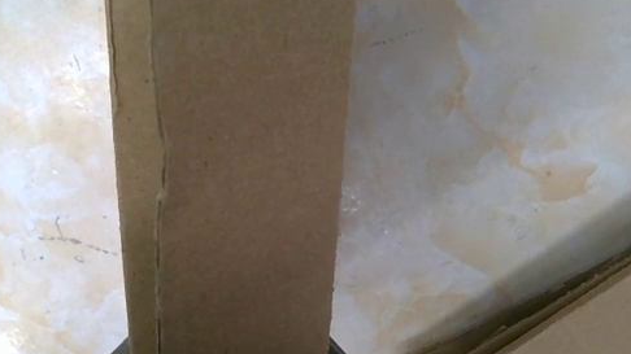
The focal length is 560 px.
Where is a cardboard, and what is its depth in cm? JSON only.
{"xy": [230, 0], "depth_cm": 6.8}
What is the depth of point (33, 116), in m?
0.212
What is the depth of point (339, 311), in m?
0.230
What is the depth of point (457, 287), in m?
0.222
